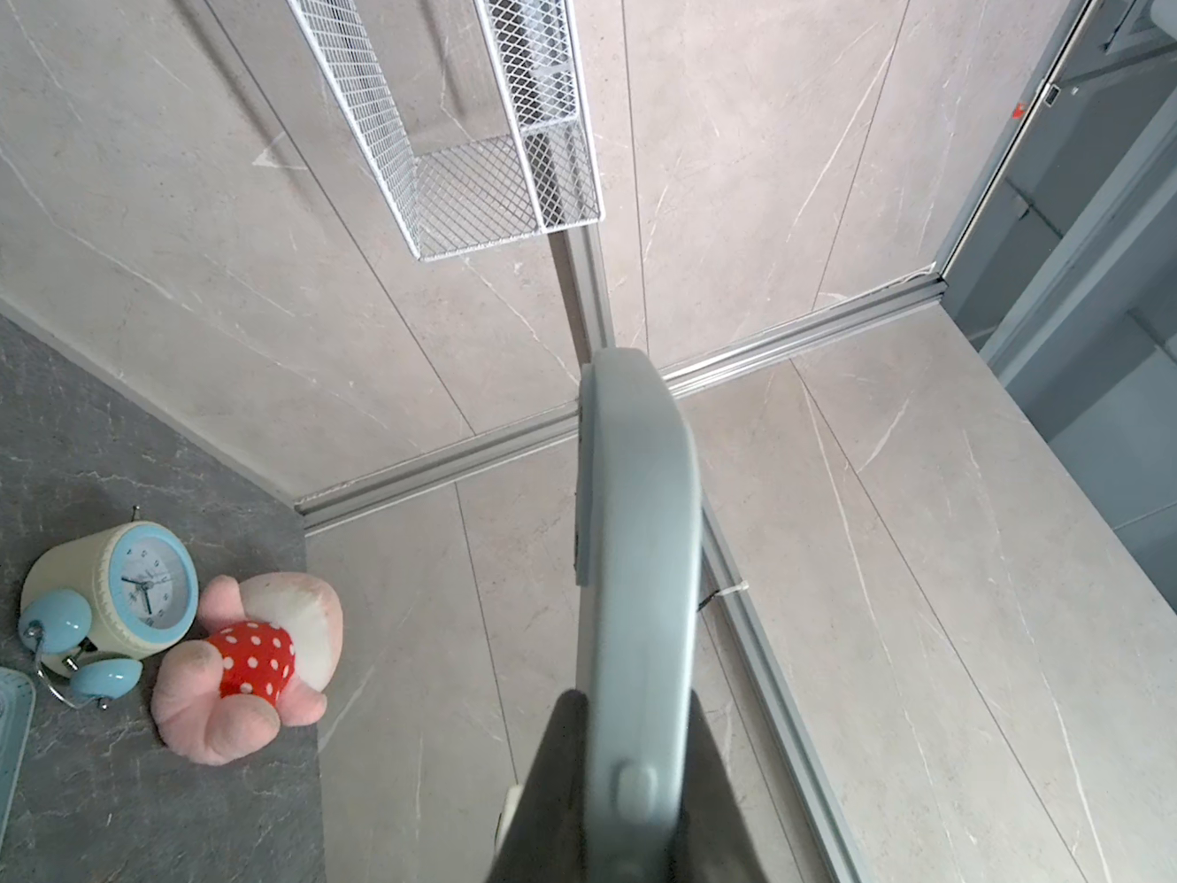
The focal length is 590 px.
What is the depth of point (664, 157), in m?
0.55
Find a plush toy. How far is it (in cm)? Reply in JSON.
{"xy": [239, 685], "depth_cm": 44.3}
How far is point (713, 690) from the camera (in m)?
0.67
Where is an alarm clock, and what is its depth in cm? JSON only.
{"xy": [110, 596], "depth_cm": 36.2}
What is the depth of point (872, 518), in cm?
74.9
